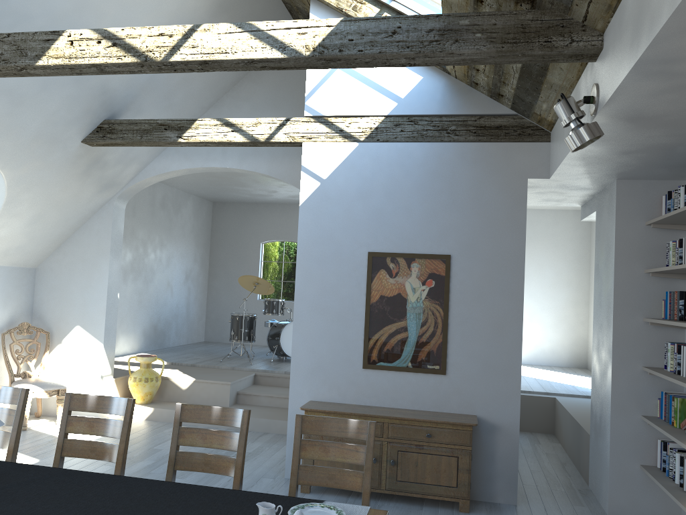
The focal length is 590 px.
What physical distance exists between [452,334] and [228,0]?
3846 millimetres

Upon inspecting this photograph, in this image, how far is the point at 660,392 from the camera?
15.8 feet

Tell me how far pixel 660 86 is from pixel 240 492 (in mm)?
2775

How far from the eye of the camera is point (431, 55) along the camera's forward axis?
3408 millimetres

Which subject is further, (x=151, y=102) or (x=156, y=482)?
(x=151, y=102)

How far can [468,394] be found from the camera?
5126mm

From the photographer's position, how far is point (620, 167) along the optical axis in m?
4.54

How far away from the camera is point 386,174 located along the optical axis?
17.7 ft

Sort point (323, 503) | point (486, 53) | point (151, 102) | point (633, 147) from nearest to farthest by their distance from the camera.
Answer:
1. point (323, 503)
2. point (486, 53)
3. point (633, 147)
4. point (151, 102)

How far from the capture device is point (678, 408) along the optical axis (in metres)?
4.41

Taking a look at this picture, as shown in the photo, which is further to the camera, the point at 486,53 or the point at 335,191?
the point at 335,191

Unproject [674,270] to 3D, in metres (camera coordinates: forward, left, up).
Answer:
(4.36, -2.44, -0.10)

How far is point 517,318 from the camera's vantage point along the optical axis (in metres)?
5.08

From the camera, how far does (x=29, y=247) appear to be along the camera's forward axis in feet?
23.0

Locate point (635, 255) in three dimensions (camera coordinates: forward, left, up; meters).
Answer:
(4.93, -2.43, 0.01)

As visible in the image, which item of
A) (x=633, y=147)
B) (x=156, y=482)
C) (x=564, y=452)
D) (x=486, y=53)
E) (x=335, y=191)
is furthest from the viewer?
(x=564, y=452)

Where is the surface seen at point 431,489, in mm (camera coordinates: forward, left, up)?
(4810, -713, -1874)

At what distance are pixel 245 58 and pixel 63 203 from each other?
4.10m

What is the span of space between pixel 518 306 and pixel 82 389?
529 cm

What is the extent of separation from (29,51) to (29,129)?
5.59 feet

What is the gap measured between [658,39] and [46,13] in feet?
14.0

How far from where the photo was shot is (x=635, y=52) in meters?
2.57

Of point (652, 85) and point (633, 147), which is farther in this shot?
point (633, 147)
